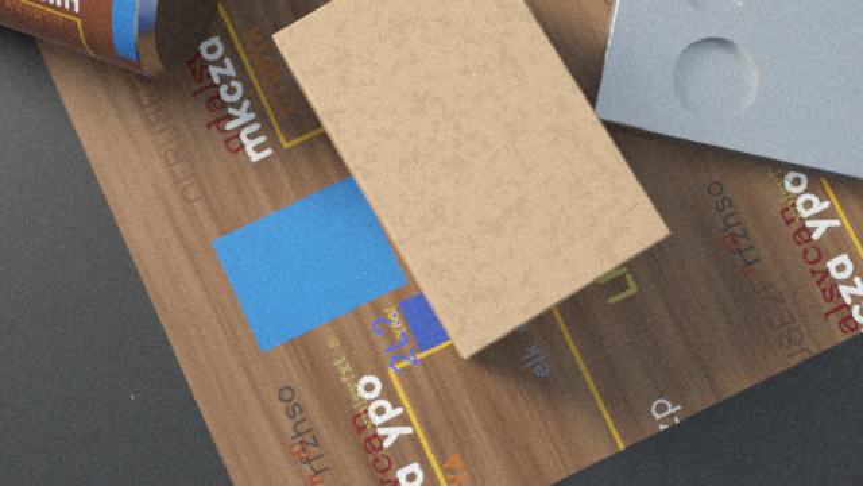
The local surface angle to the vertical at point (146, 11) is 35 degrees.
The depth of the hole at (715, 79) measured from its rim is 0.4 cm.
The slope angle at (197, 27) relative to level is 90 degrees.
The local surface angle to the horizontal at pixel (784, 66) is 0 degrees.
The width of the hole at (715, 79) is 3.1 cm.
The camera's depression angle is 84 degrees.
